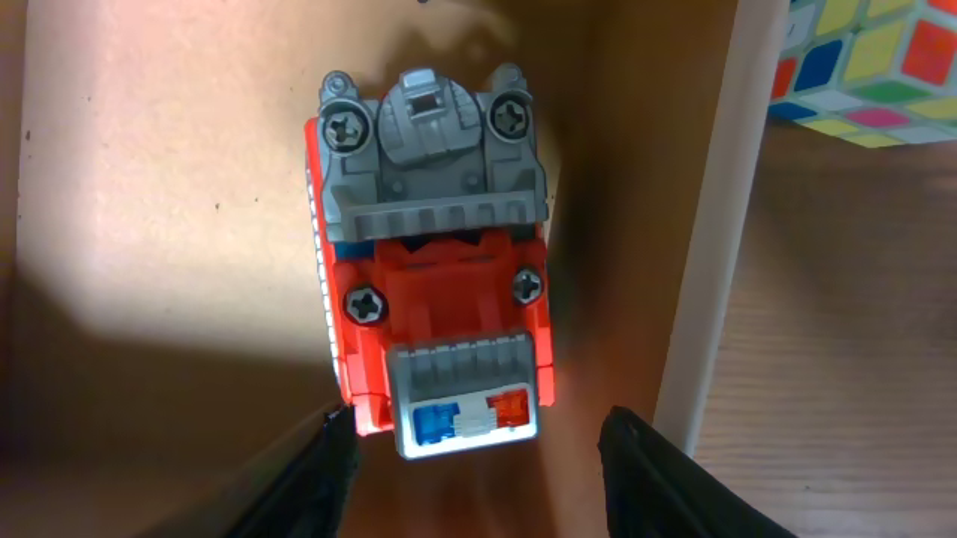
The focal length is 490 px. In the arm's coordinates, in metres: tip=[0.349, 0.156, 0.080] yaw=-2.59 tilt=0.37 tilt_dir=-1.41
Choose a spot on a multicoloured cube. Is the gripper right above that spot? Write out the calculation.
Multicoloured cube: at (865, 76)
Where the gripper would land: (461, 408)
Gap right in the image ≈ 0.124 m
Gap up in the image ≈ 0.088 m
Image right, in the arm's axes = (cos(yaw), sin(yaw)) = (cos(-2.59), sin(-2.59)) = (-0.852, -0.524)
Image up, in the arm's axes = (-sin(yaw), cos(yaw)) = (0.524, -0.852)
Move = gap right × image right + gap up × image up = 0.124 × (-0.852, -0.524) + 0.088 × (0.524, -0.852) = (-0.060, -0.140) m
Target = tip + move = (0.349, 0.156) + (-0.060, -0.140) = (0.289, 0.016) m
Length of the move = √((-0.060)² + (-0.140)²) = 0.152 m
Lined up (within 0.02 m)? 0.152 ≥ 0.02, so no
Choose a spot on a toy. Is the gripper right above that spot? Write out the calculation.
Toy: at (426, 174)
Where the gripper would land: (461, 408)
Gap right in the image ≈ -0.008 m
Gap up in the image ≈ 0.055 m
Image right, in the arm's axes = (cos(yaw), sin(yaw)) = (cos(-2.59), sin(-2.59)) = (-0.852, -0.524)
Image up, in the arm's axes = (-sin(yaw), cos(yaw)) = (0.524, -0.852)
Move = gap right × image right + gap up × image up = -0.008 × (-0.852, -0.524) + 0.055 × (0.524, -0.852) = (0.036, -0.043) m
Target = tip + move = (0.349, 0.156) + (0.036, -0.043) = (0.385, 0.113) m
Length of the move = √(0.036² + (-0.043)²) = 0.056 m
Lined up (within 0.02 m)? 0.056 ≥ 0.02, so no
